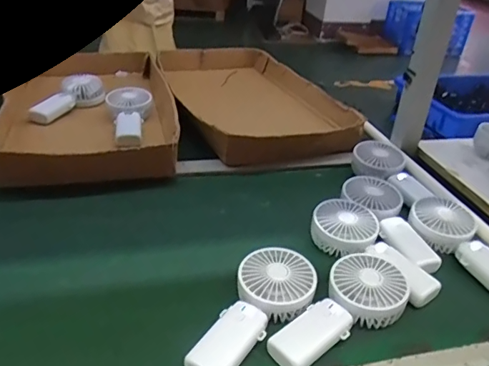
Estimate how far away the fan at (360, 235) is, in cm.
62.5
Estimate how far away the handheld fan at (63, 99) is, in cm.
94.9
